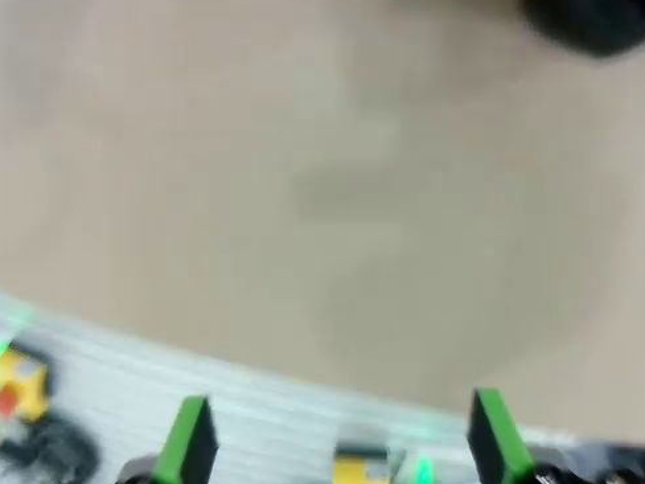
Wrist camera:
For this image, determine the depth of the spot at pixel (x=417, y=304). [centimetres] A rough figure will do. 34 centimetres
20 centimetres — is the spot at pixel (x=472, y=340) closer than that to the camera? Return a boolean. false
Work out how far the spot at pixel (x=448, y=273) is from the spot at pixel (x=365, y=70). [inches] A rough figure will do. 6 inches
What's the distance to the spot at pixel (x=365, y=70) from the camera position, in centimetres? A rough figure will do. 28 centimetres
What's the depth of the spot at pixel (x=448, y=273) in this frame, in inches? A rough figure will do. 13 inches
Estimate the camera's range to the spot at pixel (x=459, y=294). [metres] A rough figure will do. 0.34 metres
